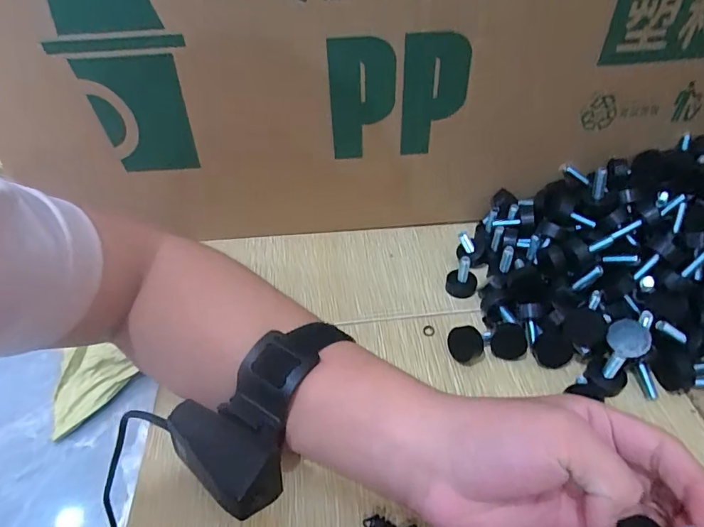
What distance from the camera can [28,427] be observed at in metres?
1.086

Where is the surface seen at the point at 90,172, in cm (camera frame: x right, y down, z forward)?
(-21.2, -7.4, 36.4)

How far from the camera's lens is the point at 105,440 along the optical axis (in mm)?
1059

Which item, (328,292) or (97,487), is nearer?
(328,292)

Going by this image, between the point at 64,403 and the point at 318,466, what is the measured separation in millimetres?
1113

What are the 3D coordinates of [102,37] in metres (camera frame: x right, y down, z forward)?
(-0.166, -0.150, 0.298)

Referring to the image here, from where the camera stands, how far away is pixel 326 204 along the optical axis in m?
0.409

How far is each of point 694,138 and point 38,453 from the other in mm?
1330

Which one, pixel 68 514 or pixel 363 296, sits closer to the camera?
pixel 363 296

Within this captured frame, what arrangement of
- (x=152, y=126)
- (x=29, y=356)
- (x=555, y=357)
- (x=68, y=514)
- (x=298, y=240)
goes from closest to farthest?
(x=555, y=357)
(x=152, y=126)
(x=298, y=240)
(x=68, y=514)
(x=29, y=356)

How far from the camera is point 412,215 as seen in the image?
421mm

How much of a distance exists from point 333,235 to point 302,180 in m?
0.064

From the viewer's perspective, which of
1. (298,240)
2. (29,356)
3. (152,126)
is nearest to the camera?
(152,126)

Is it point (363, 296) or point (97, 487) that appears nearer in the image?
point (363, 296)

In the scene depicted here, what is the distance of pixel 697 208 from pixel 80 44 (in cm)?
47.0

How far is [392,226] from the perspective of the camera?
1.403 ft

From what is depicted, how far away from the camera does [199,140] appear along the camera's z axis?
14.03 inches

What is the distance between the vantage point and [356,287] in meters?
0.385

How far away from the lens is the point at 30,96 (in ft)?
1.073

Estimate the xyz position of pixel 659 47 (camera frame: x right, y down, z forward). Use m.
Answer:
(0.227, -0.160, 0.331)

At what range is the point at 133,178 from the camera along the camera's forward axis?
1.219ft

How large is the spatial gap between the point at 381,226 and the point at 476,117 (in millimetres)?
129

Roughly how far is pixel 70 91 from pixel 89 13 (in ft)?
0.196
